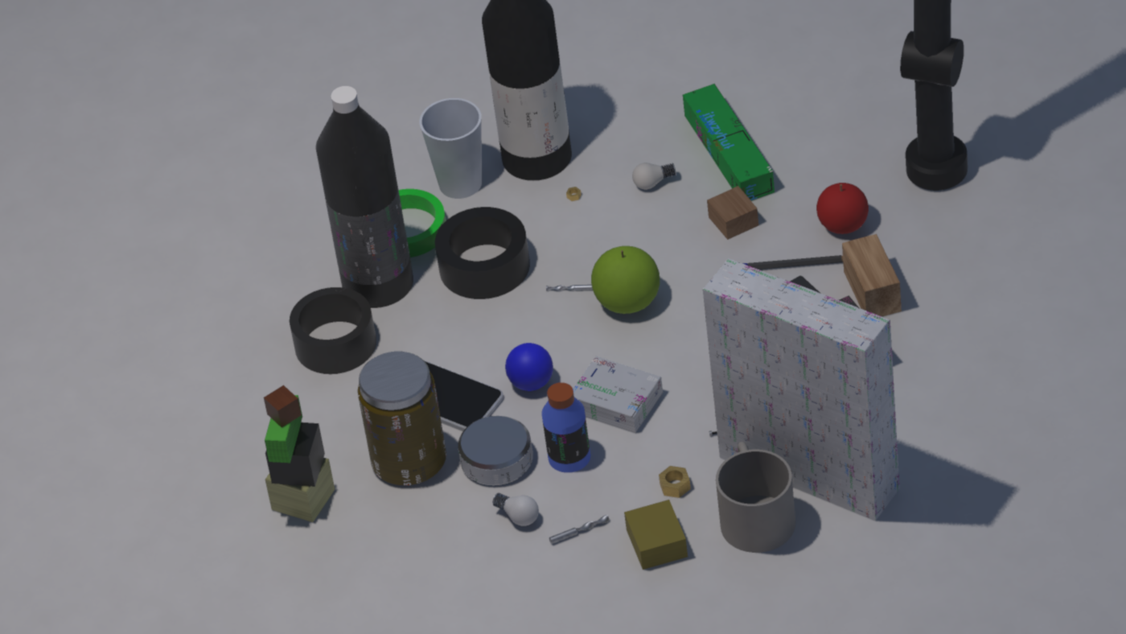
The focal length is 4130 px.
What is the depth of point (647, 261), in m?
4.928
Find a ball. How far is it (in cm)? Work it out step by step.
Position in the image: (528, 366)
Opposite edges: (505, 366), (552, 366)
Size in pixels = 552 − 505 = 47 px
True size ≈ 5.6 cm
Depth = focal length × true size ÷ size in pixels = 4130 × 5.6 ÷ 47 = 492.1 cm
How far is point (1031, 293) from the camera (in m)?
4.922
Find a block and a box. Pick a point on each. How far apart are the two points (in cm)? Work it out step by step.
Block: pixel (871, 276), depth ≈ 489.6 cm
Box: pixel (618, 393), depth ≈ 483.3 cm
Offset in the image plane ≈ 33.1 cm
Depth offset = 489.6 − 483.3 = 6.3 cm
Total distance = √(offset in the image plane² + depth offset²) = √(33.1² + 6.3²) = 33.7 cm
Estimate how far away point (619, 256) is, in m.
4.924
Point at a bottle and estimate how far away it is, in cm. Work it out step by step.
Position in the image: (363, 203)
Opposite edges: (326, 203), (398, 190)
Size in pixels = √((398 − 326)² + (203 − 190)²) = 73 px
True size ≈ 8.7 cm
Depth = focal length × true size ÷ size in pixels = 4130 × 8.7 ÷ 73 = 492.2 cm
